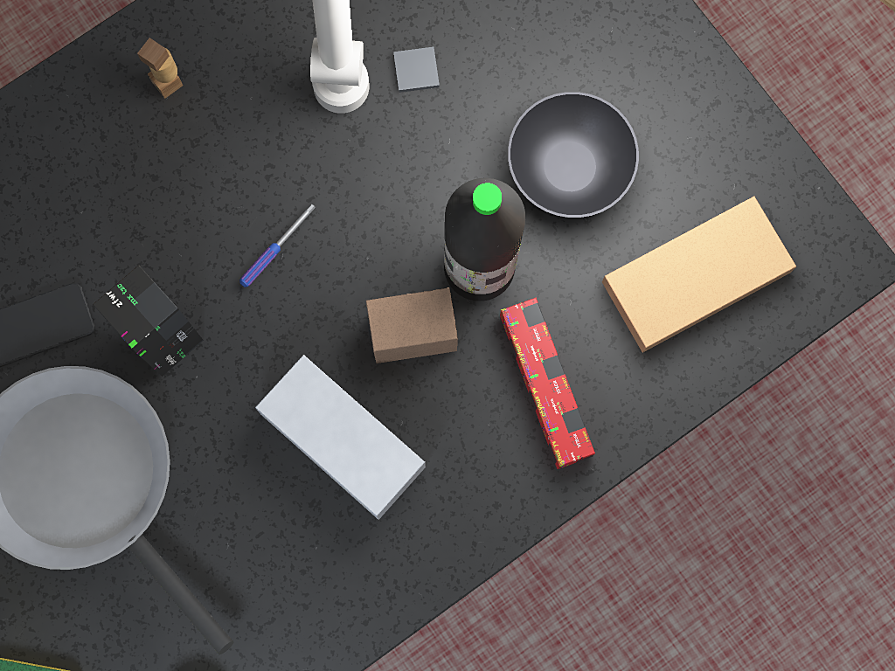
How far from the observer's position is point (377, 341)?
1.813 meters

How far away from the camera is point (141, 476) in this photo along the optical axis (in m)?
1.860

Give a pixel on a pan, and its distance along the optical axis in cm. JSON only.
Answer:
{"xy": [86, 478], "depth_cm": 185.9}

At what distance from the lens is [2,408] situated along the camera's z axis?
1.845m

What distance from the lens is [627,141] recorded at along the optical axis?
1.904m

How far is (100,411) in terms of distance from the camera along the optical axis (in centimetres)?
187.4

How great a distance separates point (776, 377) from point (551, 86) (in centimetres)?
86.0

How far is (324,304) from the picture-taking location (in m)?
1.905

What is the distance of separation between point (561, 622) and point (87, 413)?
97.3cm

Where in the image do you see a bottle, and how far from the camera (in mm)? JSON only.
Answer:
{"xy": [482, 238], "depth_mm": 1656}

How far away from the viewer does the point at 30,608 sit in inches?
72.19

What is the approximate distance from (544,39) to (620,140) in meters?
0.172

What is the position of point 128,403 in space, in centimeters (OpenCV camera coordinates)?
(-38.2, 8.1, 186.1)

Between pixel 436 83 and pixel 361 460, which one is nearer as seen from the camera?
pixel 361 460

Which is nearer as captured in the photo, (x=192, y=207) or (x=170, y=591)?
(x=170, y=591)

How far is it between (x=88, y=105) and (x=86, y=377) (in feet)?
1.160

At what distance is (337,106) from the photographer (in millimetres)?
1921

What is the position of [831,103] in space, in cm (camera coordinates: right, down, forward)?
(66.7, -40.3, 269.4)
